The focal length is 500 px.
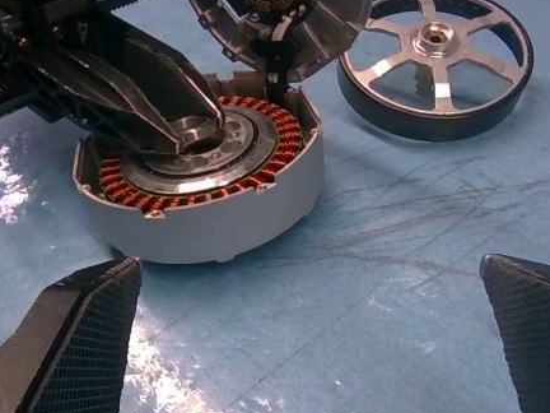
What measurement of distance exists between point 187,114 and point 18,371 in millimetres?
145

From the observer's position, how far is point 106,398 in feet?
0.27

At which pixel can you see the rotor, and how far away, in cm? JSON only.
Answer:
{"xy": [434, 59], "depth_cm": 22.3}

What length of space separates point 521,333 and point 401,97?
179 mm

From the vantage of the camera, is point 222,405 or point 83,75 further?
point 83,75

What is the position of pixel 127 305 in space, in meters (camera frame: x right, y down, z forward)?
(-0.028, 0.019, 0.095)

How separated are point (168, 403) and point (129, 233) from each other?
2.22 inches

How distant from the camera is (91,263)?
0.19 metres

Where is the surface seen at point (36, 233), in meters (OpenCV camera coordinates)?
(-0.100, 0.012, 0.206)

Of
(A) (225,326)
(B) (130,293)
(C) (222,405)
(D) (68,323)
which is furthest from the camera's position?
(A) (225,326)

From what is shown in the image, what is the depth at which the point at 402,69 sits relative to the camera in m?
0.27

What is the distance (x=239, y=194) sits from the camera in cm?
15.7

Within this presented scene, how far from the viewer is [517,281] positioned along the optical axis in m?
0.09

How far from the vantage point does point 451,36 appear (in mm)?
225

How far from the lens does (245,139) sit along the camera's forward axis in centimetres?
19.2

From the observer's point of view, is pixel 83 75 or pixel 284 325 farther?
pixel 83 75

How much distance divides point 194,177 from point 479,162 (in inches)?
4.59

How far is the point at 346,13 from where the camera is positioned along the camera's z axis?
174 millimetres
